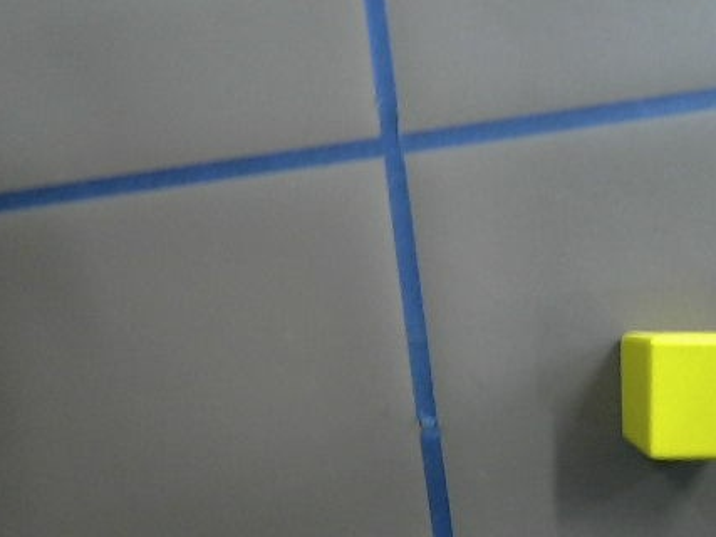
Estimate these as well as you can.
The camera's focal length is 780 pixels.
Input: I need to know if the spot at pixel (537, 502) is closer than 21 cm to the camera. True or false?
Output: False.
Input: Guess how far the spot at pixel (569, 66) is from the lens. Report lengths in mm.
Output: 371 mm.
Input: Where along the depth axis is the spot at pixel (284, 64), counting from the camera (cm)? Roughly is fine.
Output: 39 cm.
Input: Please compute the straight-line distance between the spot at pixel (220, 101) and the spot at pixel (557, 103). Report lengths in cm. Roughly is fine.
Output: 16 cm.
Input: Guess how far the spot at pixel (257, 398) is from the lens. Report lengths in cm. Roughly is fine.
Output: 38 cm.
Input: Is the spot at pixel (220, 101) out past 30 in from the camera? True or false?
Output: False.
